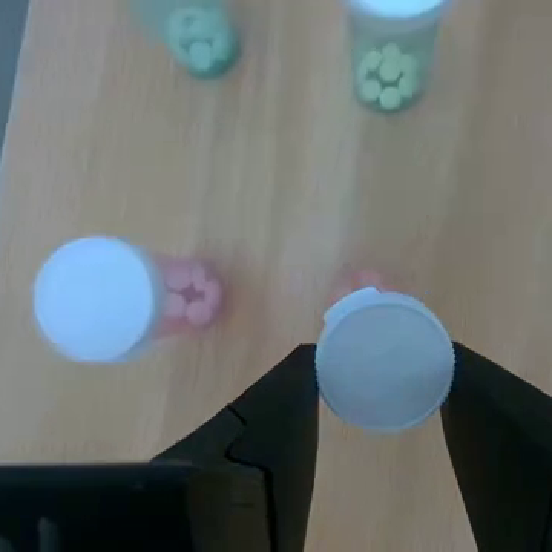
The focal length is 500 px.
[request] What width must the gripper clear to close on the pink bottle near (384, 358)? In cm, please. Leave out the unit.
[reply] 2.6
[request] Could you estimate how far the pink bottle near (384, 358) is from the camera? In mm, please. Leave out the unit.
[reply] 91
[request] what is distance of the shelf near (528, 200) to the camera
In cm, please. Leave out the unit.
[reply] 15.6
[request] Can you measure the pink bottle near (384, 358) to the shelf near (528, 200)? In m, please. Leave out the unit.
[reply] 0.092
